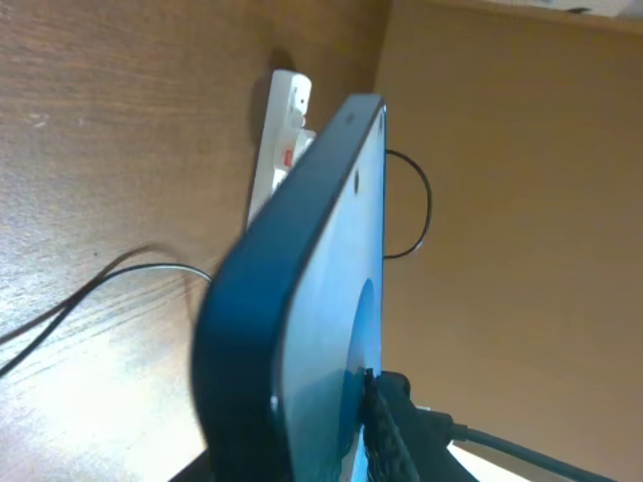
From the viewpoint of this shot, is the spot at (106, 200) under 0.2 meters away? Return a boolean.
false

am i right that the spot at (119, 419) is further from camera than the spot at (590, 174)
Return a boolean.
false

How far away from the viewer does the spot at (426, 251) sit in metres? A rough figure will do.
0.86 meters

Say the depth of the spot at (417, 194). Report lengths in metres. A rough figure will do.
0.85 meters

